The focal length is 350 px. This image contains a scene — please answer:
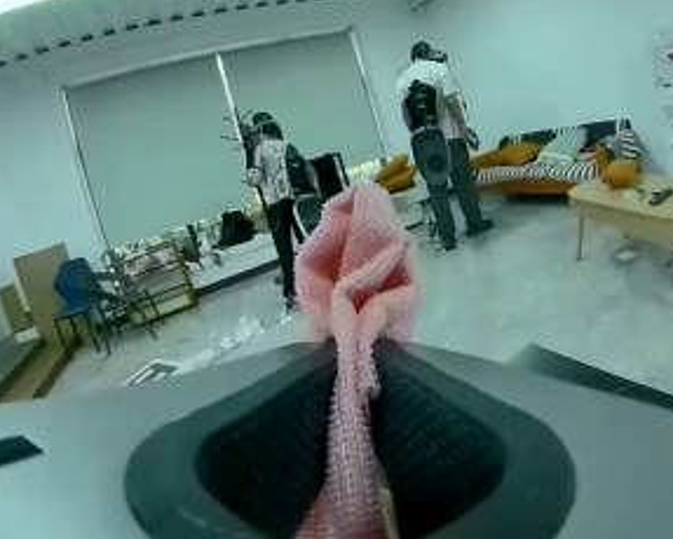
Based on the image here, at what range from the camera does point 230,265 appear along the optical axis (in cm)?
391.6

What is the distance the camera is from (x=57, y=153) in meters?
2.94

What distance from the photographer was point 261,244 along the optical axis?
13.032ft

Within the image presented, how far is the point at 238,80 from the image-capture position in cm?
346.6

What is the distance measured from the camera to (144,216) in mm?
3495

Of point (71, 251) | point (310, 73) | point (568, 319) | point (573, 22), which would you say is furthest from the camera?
point (310, 73)

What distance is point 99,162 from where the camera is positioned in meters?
3.18

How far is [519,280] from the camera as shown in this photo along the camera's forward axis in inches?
82.60

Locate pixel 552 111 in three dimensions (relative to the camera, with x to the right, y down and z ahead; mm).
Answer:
(2235, -1518, 2989)

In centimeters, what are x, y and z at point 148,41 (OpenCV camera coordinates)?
(-202.5, -224.0, 292.7)

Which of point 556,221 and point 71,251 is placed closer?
point 556,221

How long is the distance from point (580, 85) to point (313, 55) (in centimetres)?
300.5

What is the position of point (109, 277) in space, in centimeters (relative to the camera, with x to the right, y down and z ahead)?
(-209.1, 16.6, 306.5)

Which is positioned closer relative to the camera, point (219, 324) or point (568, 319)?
point (568, 319)

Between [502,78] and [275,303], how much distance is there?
11.142 feet

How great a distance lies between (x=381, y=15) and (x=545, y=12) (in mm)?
2143

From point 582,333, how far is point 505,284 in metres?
0.69

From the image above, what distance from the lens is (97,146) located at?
3128mm

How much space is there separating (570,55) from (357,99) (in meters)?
2.52

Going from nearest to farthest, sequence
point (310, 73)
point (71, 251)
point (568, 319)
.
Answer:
point (568, 319)
point (71, 251)
point (310, 73)

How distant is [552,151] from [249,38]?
3.41 meters

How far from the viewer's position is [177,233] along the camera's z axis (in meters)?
3.69
